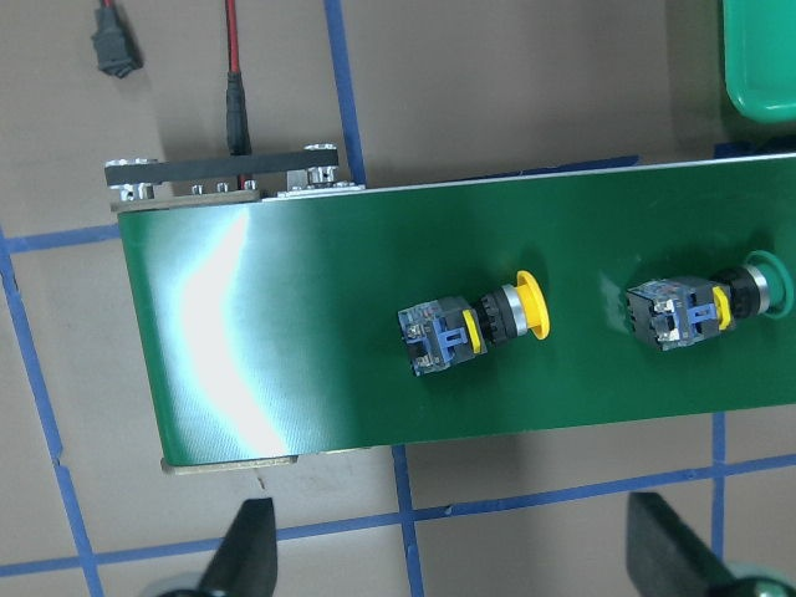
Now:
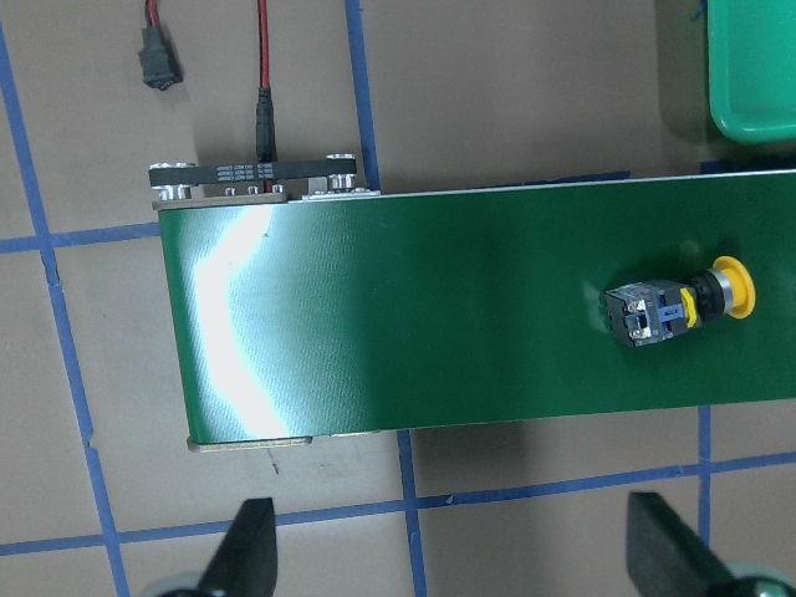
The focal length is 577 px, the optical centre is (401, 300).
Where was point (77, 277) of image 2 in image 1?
[38, 285]
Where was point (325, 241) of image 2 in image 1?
[304, 242]
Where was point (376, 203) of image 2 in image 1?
[360, 198]
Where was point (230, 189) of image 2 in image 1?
[197, 187]
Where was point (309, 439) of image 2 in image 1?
[293, 458]
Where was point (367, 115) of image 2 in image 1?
[349, 99]
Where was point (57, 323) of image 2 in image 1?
[18, 335]
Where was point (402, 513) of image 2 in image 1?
[398, 525]
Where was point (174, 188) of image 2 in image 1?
[135, 187]
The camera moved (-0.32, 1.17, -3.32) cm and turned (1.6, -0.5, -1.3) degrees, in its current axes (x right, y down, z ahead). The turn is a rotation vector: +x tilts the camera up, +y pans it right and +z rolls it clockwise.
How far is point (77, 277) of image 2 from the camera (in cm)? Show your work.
Same point in image 1: (38, 285)
Lens distortion: small
With the camera's turn undone = (38, 285) rotated by (-1.6, 0.5, 1.3) degrees = (45, 293)
Shift in x = 45 - 77 = -32 px
Pixels from centre = 45 - 401 = -356 px
Depth = (focal length * move right - pixels from centre * move ahead) / shift = (577 * (-0.32) - (-356) * (-3.32)) / (-32) = (-184.64 - 1181.92) / (-32) = -1366.56 / (-32) = 42.7 cm
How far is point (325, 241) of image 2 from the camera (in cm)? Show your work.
Same point in image 1: (304, 242)
Lens distortion: small
With the camera's turn undone = (304, 242) rotated by (-1.6, 0.5, 1.3) degrees = (311, 256)
Shift in y = 256 - 241 = 15 px
Pixels from centre = 256 - 300 = -44 px
Depth = (focal length * move down - pixels from centre * move ahead) / shift = (577 * 1.17 - (-44) * (-3.32)) / 15 = (675.09 - 146.08) / 15 = 529.01 / 15 = 35.3 cm
